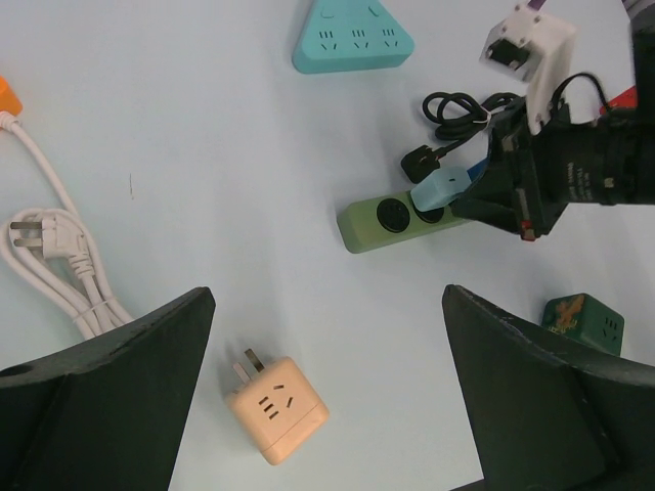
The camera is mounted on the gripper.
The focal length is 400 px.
Operator: Between the power strip at (356, 233) and the triangular socket block at (353, 39), what's the distance?
a. 38 centimetres
b. 60 centimetres
c. 96 centimetres
d. 23 centimetres
Robot: d. 23 centimetres
Operator: What is the distance between the camera and the spot at pixel (506, 68)?
a. 53 centimetres
b. 7 centimetres
c. 28 centimetres
d. 14 centimetres
Robot: c. 28 centimetres
Operator: Let me know the depth of the triangular socket block at (353, 39).
a. 26 centimetres
b. 80 centimetres
c. 46 centimetres
Robot: c. 46 centimetres
Operator: Given the spot at pixel (227, 23) and the charger at (442, 189), return the one farther from the camera.
a. the spot at pixel (227, 23)
b. the charger at (442, 189)
Robot: a. the spot at pixel (227, 23)
Operator: what is distance between the charger at (442, 189) and the spot at pixel (293, 116)
a. 77 centimetres
b. 18 centimetres
c. 37 centimetres
Robot: b. 18 centimetres
